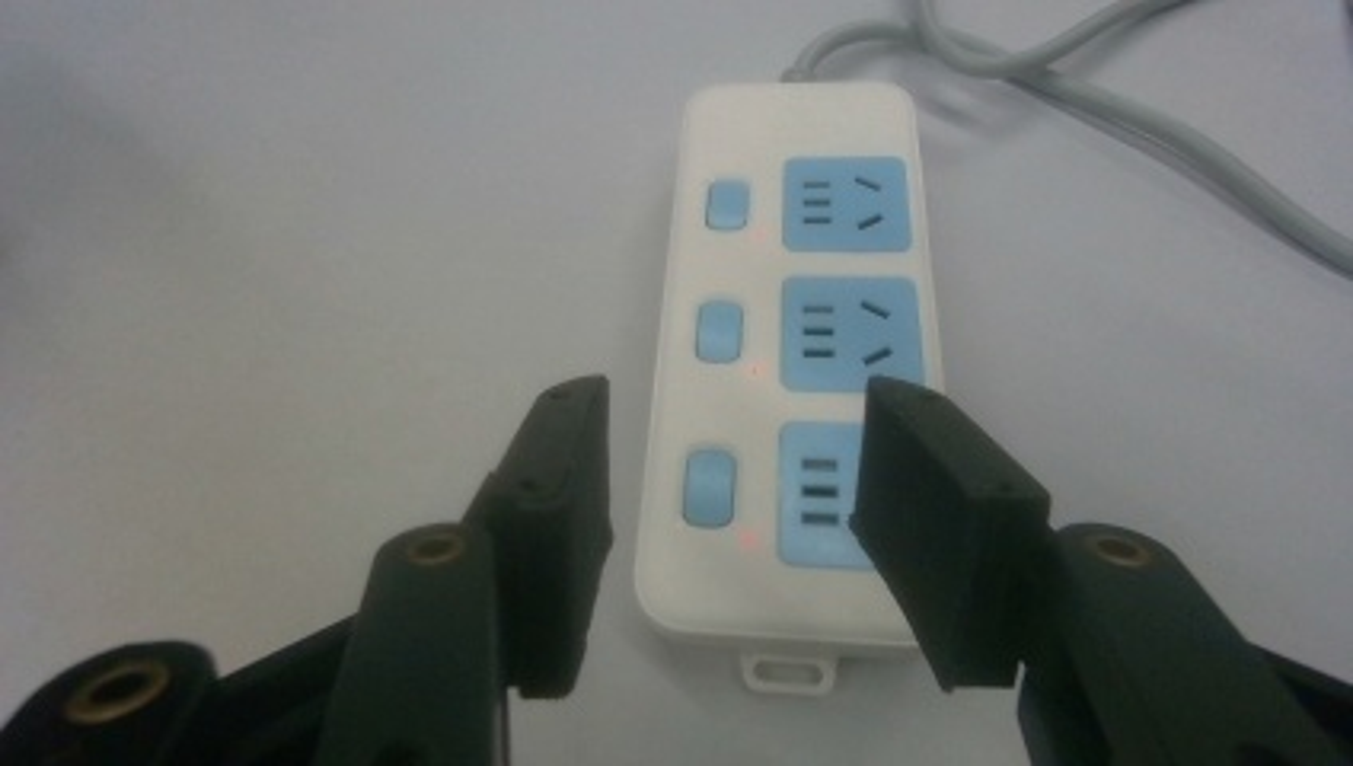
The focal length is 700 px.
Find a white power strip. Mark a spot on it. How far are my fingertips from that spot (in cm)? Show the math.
Where the fingertips would meet: pixel (730, 423), depth ≈ 11.2 cm
White power strip: pixel (802, 295), depth ≈ 18.0 cm
Forward = object depth - fingertip depth = 18.0 - 11.2 = 6.8 cm
Right of the fingertips ≈ 2.4 cm
Down from the fingertips ≈ -2.9 cm
Total distance = √(forward² + right² + down²) = √(6.8² + 2.4² + (-2.9)²) = 7.8 cm
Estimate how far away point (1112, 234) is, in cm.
21.4
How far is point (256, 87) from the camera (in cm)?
28.7
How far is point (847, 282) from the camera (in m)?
0.18
